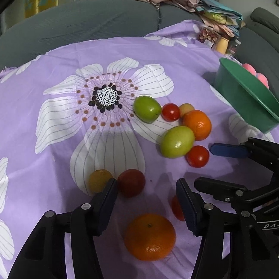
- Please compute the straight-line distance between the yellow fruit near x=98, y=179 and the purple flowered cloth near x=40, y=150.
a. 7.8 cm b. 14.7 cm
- a
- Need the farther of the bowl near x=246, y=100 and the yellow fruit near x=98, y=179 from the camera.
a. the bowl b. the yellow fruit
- a
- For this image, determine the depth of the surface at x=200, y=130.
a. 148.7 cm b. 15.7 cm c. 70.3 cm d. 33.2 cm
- b
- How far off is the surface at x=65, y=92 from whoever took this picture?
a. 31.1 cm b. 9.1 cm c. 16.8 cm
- c
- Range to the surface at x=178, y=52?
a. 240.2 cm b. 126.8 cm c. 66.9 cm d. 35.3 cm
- d
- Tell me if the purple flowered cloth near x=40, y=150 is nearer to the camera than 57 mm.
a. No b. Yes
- a
